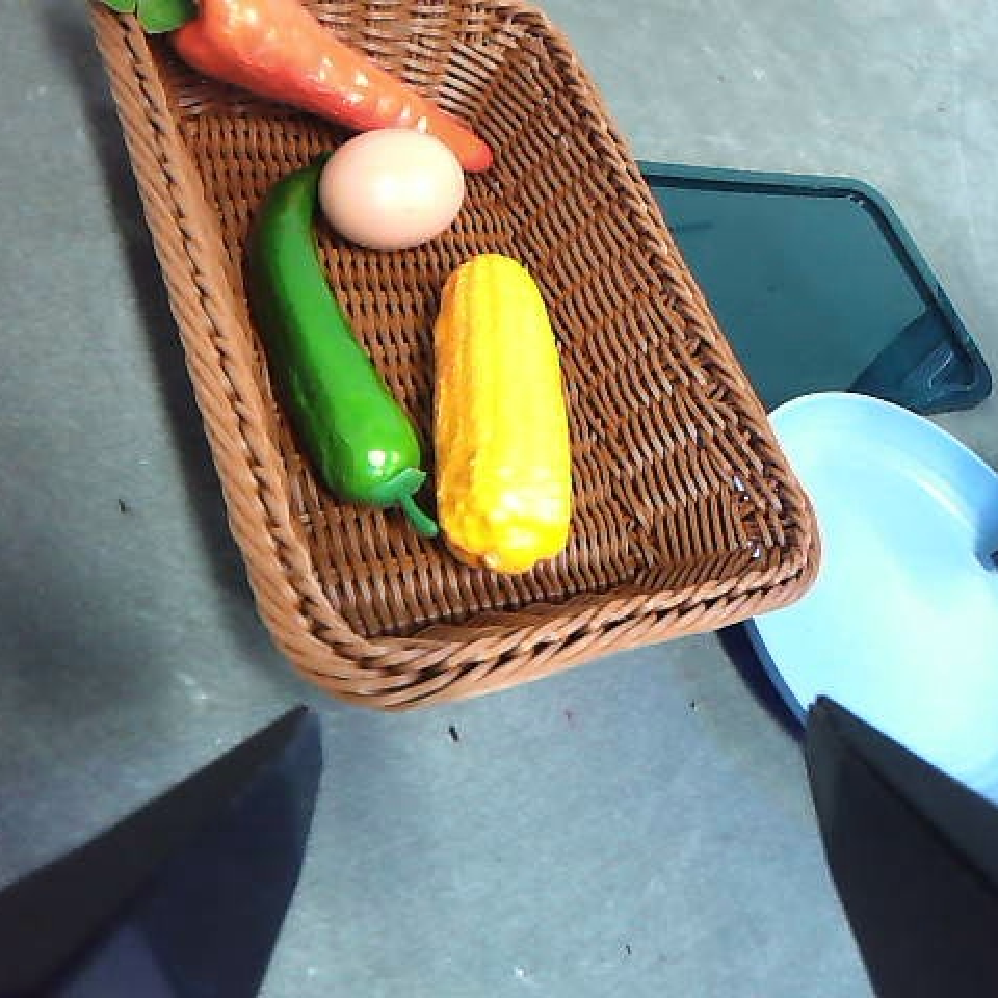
How wide should I open the fingers to get around the yellow corn at pixel x=504, y=416? Roughly is fine. 2 inches
Tell me the distance from the viewpoint to the red-orange carrot at pixel x=312, y=63. Roughly is fine. 14 inches
Can you tell me which is farther away, the brown wicker basket at pixel x=179, y=312 or the plate at pixel x=926, y=603? the plate
Range to the flat black tray at pixel x=780, y=273? Roughly is fine. 20 inches
